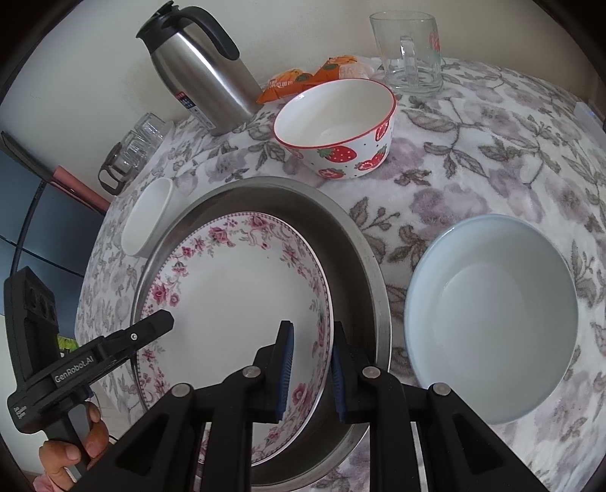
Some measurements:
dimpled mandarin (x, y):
Not visible.
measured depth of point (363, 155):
16.7 cm.
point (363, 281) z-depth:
11.5 cm.
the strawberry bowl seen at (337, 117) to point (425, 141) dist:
10.3 cm.
